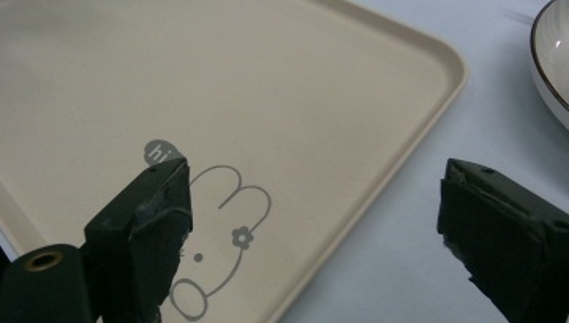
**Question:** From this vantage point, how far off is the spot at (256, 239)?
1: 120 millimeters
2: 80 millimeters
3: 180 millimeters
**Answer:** 3

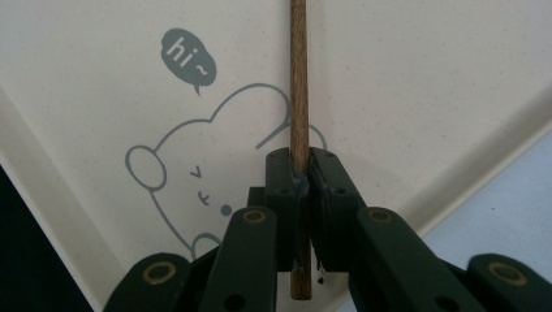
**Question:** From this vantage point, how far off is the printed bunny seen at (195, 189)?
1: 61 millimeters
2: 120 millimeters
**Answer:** 2

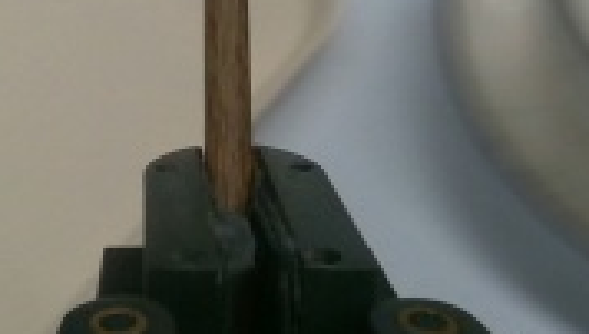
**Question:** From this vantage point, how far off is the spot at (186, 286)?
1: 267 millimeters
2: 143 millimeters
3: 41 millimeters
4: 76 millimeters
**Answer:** 4

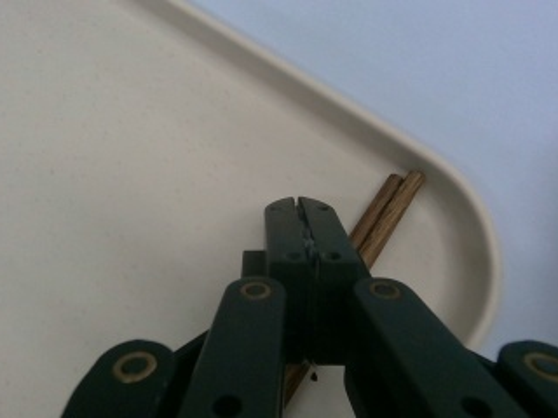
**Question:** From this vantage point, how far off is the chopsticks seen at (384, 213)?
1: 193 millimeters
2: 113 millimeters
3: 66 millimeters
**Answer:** 2

